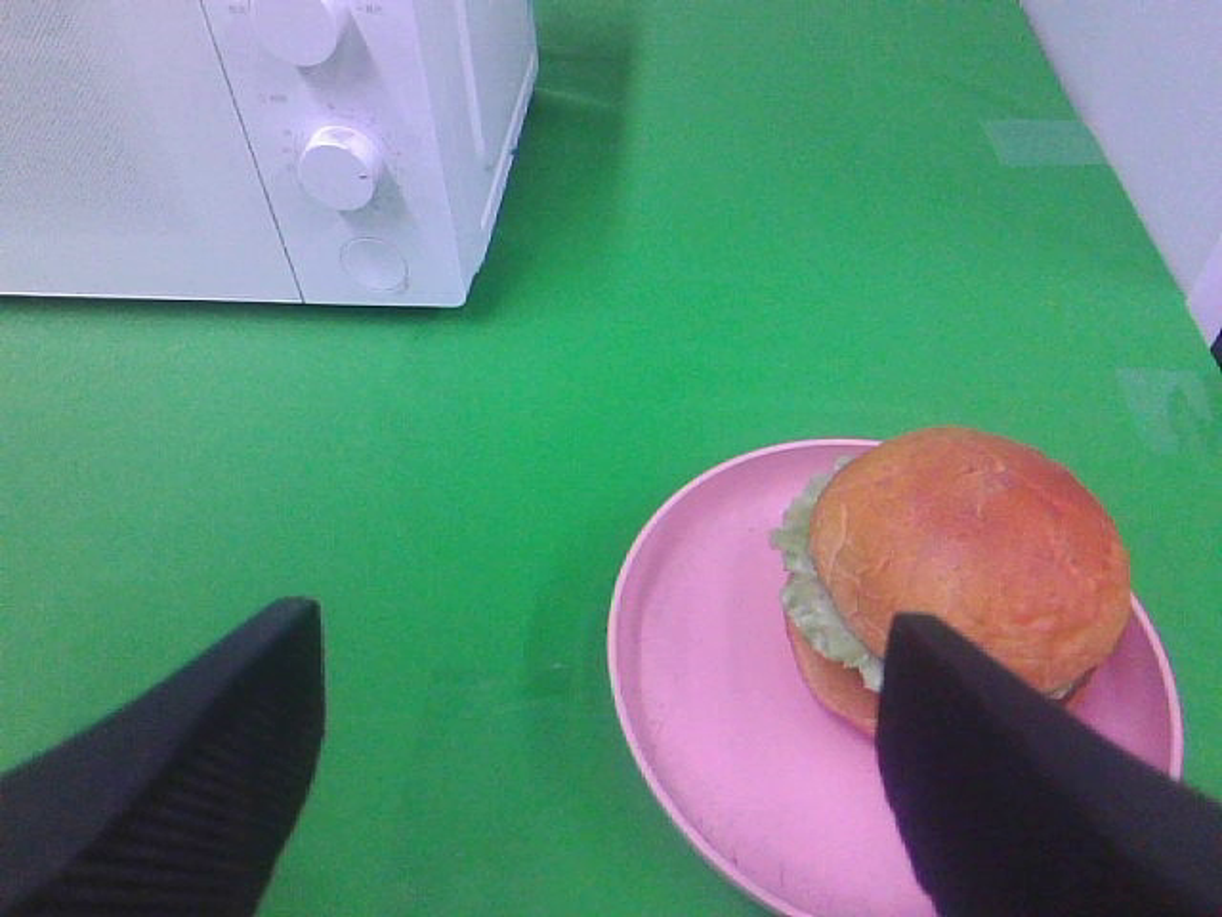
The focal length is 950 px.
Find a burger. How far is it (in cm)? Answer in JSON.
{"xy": [965, 554], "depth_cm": 30.4}
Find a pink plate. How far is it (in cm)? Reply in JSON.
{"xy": [707, 648], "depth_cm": 39.0}
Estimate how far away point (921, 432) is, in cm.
35.0
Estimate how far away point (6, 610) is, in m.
0.419
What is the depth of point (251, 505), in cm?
45.1
